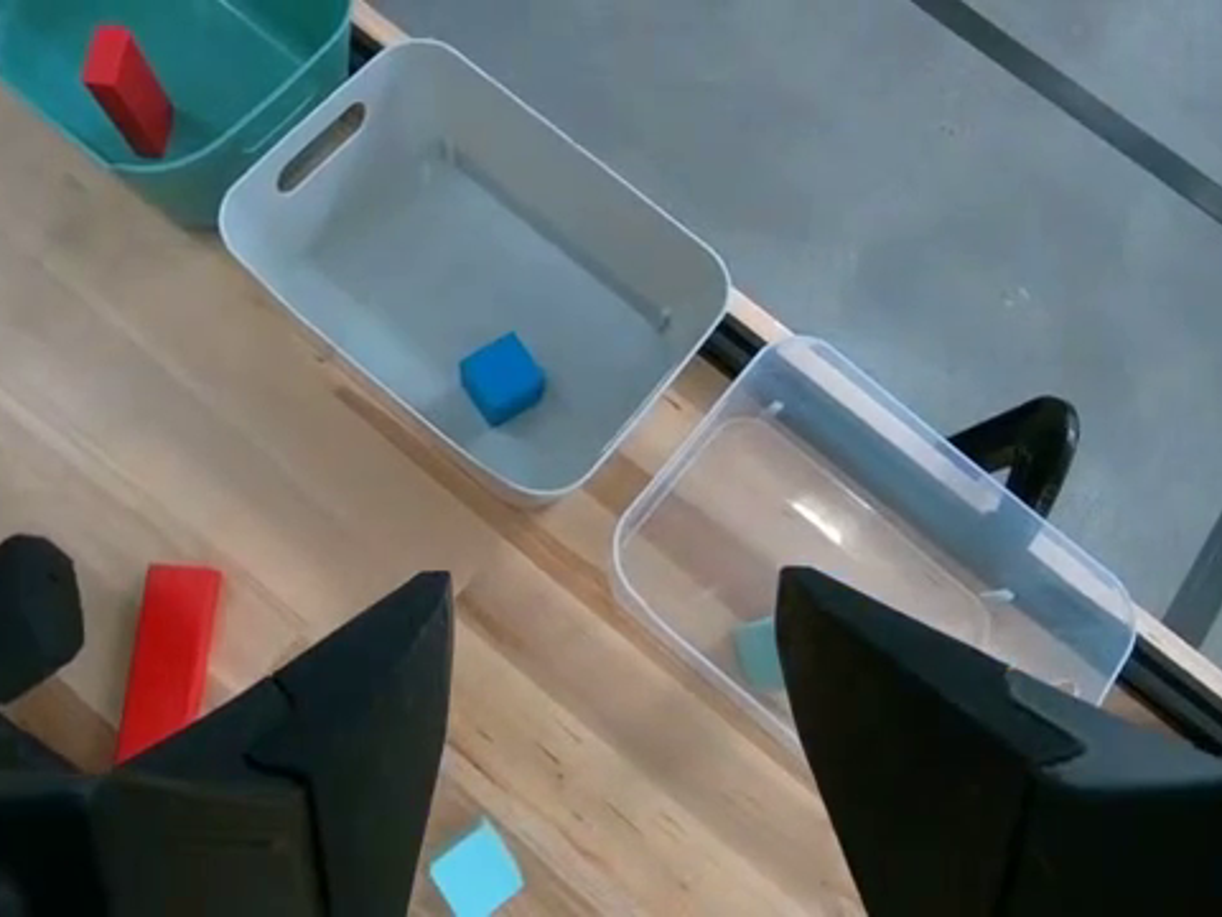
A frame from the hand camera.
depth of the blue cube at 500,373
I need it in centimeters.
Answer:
Around 39.6 cm.
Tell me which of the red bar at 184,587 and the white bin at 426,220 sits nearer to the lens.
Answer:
Going with the red bar.
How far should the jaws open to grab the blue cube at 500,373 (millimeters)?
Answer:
Maybe 34 mm.
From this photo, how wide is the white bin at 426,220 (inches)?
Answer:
Best guess: 8.4 in.
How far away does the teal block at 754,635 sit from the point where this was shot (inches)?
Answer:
Estimated at 16.1 in.
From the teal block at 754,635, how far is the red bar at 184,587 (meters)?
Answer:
Straight line: 0.272 m.
